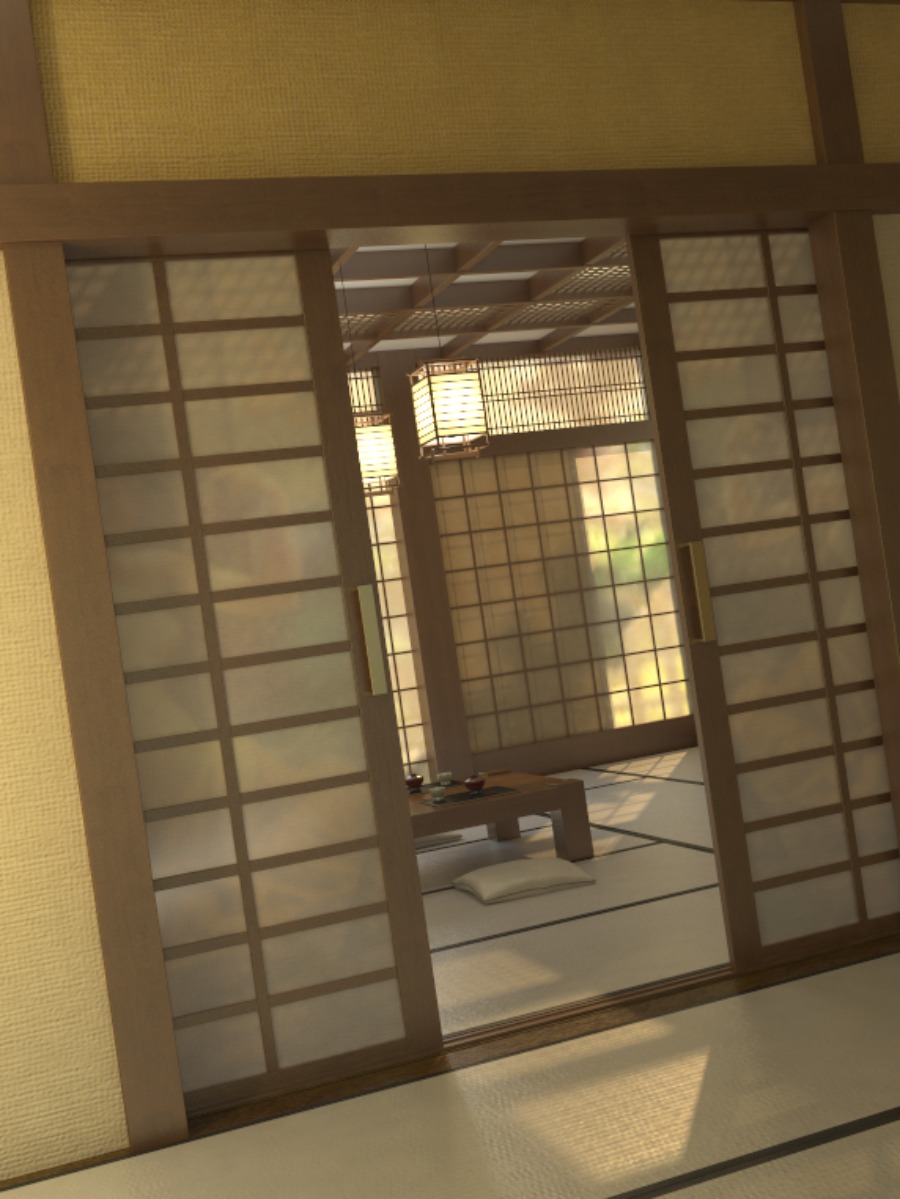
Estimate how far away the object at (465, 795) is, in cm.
636.7
